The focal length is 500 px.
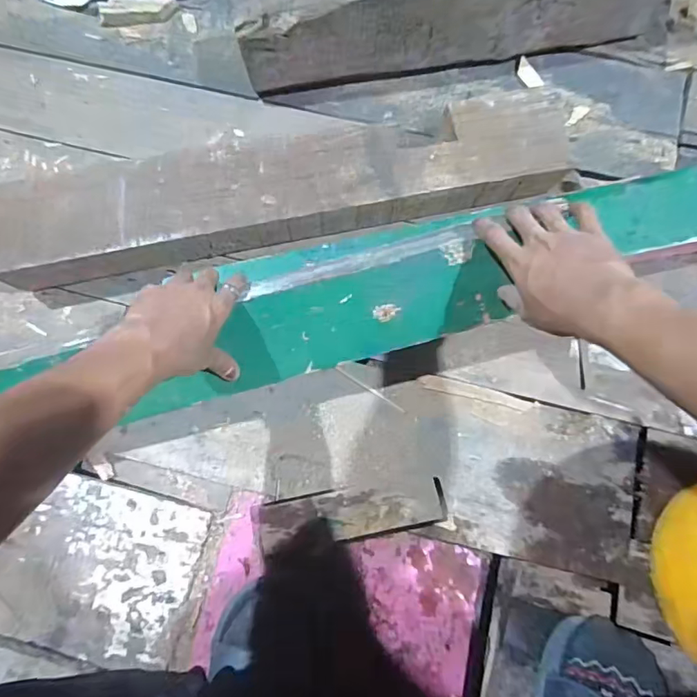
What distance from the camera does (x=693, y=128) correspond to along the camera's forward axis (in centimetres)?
69.4

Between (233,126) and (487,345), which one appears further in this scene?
(233,126)

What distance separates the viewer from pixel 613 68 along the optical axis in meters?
0.712

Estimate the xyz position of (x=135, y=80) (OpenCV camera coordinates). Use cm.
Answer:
(-32.1, -40.6, 71.8)

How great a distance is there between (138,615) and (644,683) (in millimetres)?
526

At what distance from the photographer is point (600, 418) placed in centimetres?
61.2

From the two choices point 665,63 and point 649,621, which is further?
point 665,63

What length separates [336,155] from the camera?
58.5cm

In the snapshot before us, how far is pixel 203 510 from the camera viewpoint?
23.01 inches

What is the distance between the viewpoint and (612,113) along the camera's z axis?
69.7 cm

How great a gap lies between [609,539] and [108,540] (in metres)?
0.568

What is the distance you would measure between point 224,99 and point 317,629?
0.710 m

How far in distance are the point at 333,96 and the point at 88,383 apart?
1.867 ft

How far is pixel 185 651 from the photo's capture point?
55.3 centimetres

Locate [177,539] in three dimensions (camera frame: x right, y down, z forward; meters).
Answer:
(-0.196, 0.216, 0.577)

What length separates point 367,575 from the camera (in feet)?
1.881

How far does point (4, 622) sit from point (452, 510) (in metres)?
0.508

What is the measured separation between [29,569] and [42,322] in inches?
11.53

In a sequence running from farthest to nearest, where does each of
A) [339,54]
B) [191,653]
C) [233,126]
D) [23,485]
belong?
[233,126] → [339,54] → [191,653] → [23,485]

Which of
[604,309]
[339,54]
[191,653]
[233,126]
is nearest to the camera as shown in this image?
[604,309]

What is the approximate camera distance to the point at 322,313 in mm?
514

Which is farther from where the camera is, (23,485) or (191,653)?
(191,653)

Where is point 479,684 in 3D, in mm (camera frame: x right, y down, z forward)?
(150, 385, 606)
